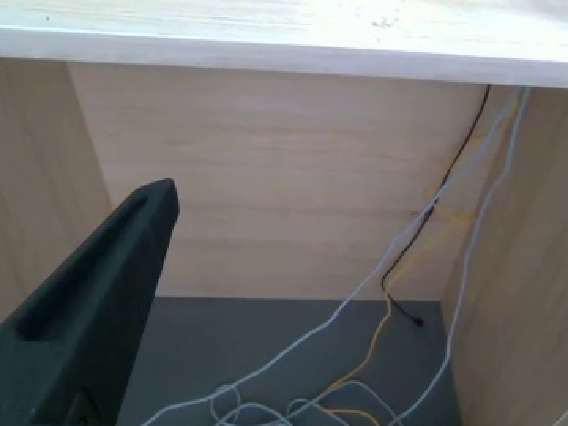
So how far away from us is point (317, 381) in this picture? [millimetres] About 1126 mm.
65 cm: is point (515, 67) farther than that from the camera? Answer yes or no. No.
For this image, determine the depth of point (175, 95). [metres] About 0.867 m.
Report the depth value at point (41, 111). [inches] About 30.7 in.
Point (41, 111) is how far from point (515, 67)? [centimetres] About 69.3 cm.
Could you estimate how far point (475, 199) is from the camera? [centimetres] About 98.0 cm.
